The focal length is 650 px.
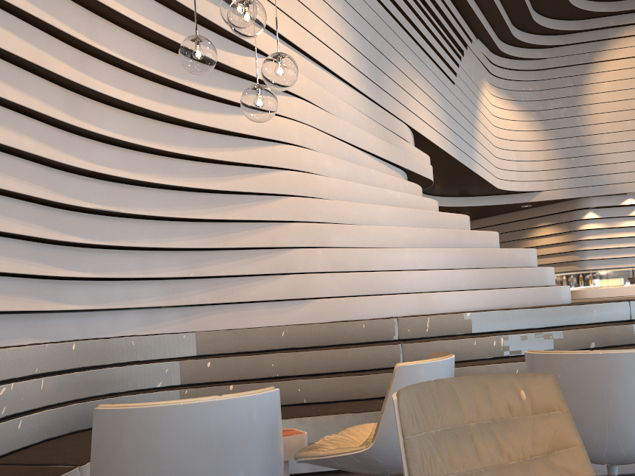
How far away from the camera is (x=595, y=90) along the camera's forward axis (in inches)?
455

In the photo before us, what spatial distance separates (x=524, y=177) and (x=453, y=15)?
3409 mm

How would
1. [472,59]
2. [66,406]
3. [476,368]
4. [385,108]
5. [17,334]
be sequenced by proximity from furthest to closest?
1. [472,59]
2. [385,108]
3. [476,368]
4. [66,406]
5. [17,334]

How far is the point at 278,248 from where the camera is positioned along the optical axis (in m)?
4.62

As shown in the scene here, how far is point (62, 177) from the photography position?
3.42 meters

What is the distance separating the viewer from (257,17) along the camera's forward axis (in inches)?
111

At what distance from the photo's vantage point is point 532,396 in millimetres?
1850

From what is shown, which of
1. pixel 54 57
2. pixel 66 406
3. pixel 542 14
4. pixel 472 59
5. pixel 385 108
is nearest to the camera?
pixel 54 57

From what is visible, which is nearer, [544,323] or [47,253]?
[47,253]

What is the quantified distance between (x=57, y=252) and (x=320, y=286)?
1.78 m

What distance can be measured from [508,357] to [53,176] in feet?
10.8

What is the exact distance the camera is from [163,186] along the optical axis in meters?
4.04

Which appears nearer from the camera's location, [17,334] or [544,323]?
[17,334]

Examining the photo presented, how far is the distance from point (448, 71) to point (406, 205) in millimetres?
3620

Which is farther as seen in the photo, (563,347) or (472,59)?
(472,59)

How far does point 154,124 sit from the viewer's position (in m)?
3.85

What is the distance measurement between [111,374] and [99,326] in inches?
11.9

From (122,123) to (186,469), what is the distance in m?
2.36

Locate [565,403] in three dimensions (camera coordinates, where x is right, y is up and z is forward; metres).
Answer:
(0.71, -0.47, 1.82)

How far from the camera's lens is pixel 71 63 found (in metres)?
3.23

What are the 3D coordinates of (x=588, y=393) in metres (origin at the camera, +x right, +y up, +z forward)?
(1.07, -0.61, 2.49)

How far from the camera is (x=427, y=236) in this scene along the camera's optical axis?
17.5 feet

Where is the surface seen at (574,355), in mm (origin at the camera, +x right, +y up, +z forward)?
(1019, -464, 2520)
